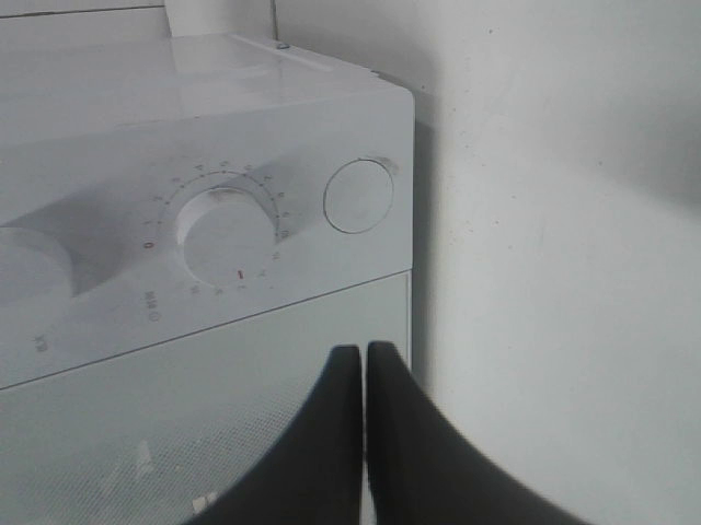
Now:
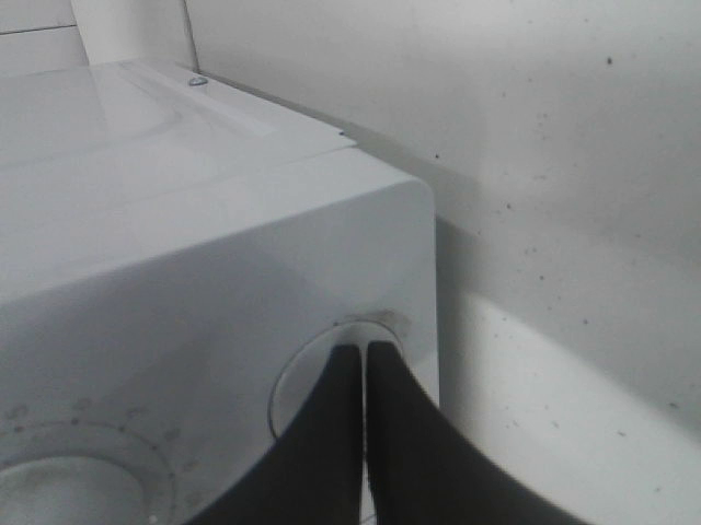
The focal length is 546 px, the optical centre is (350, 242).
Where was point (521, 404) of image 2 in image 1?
[456, 221]
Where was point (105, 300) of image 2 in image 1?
[262, 120]
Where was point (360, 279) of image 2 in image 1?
[373, 136]
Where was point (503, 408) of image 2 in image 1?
[447, 228]
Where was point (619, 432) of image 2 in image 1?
[493, 217]
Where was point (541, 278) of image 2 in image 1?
[465, 145]
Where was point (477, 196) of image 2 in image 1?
[440, 106]
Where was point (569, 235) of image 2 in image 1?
[476, 119]
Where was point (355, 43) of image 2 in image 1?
[384, 22]
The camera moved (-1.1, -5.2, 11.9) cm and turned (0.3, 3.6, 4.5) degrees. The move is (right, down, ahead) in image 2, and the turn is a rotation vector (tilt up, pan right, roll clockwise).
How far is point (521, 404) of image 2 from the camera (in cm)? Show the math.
Same point in image 1: (456, 221)
Lens distortion: small
With the camera's turn undone = (456, 221) rotated by (-0.3, -3.6, -4.5) degrees = (419, 217)
Shift in y = 217 − 404 = -187 px
Pixels from centre = 217 − 242 = -25 px
Depth = (focal length × move down − pixels from centre × move ahead) / shift = (546 × (-5.2) − (-25) × 11.9) / (-187) = (-2839.2 − (-297.5)) / (-187) = -2541.7 / (-187) = 13.6 cm
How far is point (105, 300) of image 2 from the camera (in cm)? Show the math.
Same point in image 1: (262, 120)
Lens distortion: small
With the camera's turn undone = (262, 120) rotated by (-0.3, -3.6, -4.5) degrees = (217, 130)
Shift in y = 130 − 300 = -170 px
Pixels from centre = 130 − 242 = -112 px
Depth = (focal length × move down − pixels from centre × move ahead) / shift = (546 × (-5.2) − (-112) × 11.9) / (-170) = (-2839.2 − (-1332.8)) / (-170) = -1506.4 / (-170) = 8.9 cm
